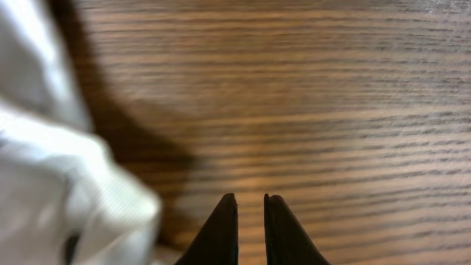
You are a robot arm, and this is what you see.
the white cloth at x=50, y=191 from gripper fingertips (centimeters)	7.3
